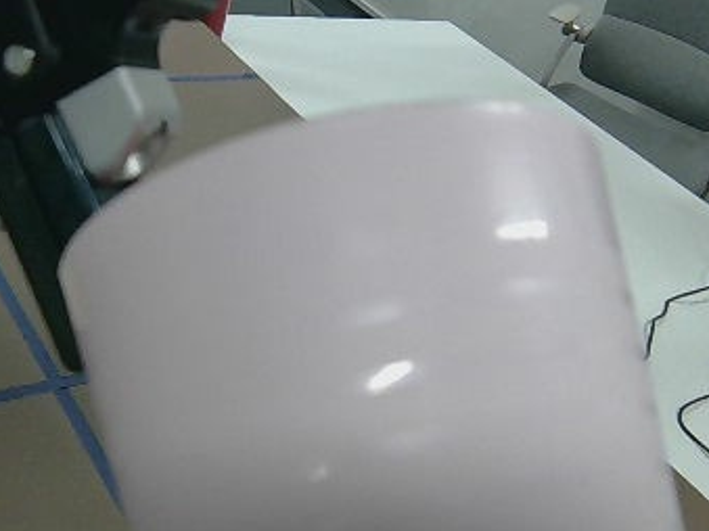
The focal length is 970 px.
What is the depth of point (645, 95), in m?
2.562
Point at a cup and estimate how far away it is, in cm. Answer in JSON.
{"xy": [396, 454], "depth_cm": 10.3}
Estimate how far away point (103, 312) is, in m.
0.122
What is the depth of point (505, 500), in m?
0.104
